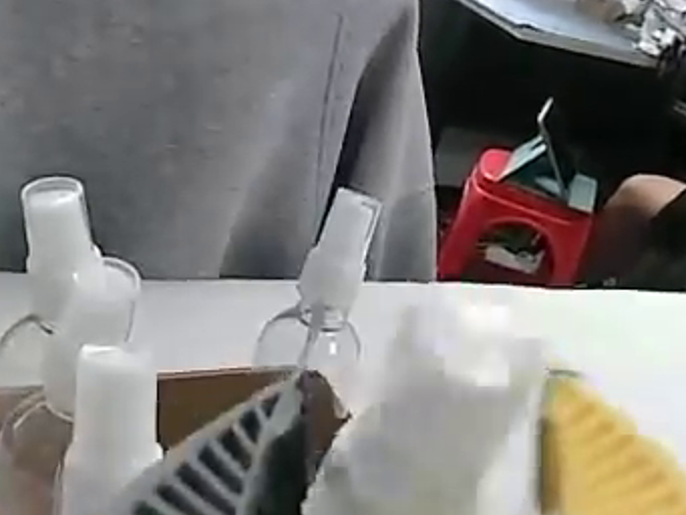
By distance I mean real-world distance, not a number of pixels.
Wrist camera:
Q: distance between the spot at pixel column 560, row 274 and the spot at pixel column 678, row 238? Round it.
Answer:
~0.3 m
Give the depth of the spot at pixel column 678, row 238 relative to the camera. Round it.
Answer:
~1.8 m
Depth reading at the spot at pixel column 650, row 49? Round it.
Answer:
~2.1 m
I'd like to know the distance between the spot at pixel column 516, row 256 and the spot at pixel column 650, row 49. Round it.
Answer:
~0.6 m
Is distance camera to the spot at pixel column 684, row 262 smaller than 4 m? Answer yes or no.
Answer:
yes
